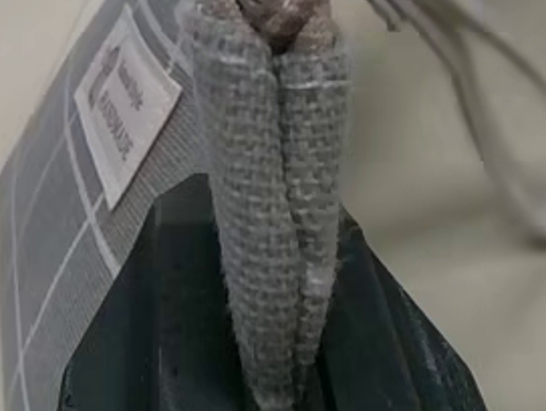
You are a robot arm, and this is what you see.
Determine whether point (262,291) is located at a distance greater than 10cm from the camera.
No
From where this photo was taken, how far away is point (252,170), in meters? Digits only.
0.061
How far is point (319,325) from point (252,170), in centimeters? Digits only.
1.4
